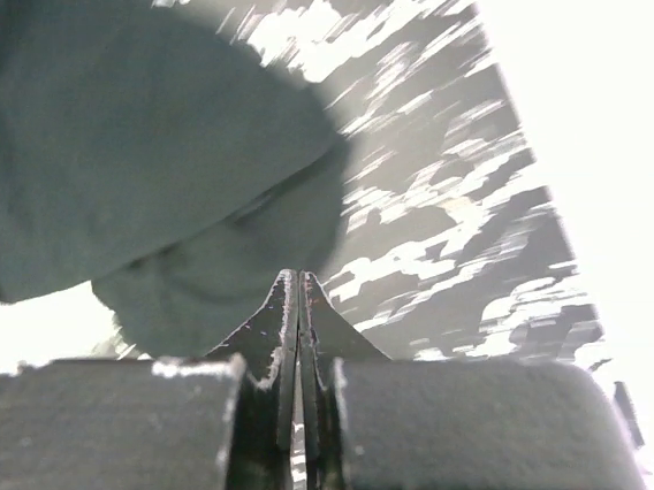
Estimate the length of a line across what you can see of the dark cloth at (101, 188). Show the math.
Actual size ≈ 22.0 cm
Endpoints: (67, 286), (164, 10)
Size in the image = √((164 − 67)² + (286 − 10)²) = 293 px
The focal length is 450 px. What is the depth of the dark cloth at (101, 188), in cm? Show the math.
Depth = focal length × actual size / size in the image = 450 × 22.0 / 293 = 33.8 cm
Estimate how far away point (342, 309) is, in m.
0.399
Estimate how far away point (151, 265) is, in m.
0.336
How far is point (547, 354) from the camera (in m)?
0.487
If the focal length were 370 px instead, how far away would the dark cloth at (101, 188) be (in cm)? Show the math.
Depth = focal length × actual size / size in the image = 370 × 22.0 / 293 = 27.8 cm
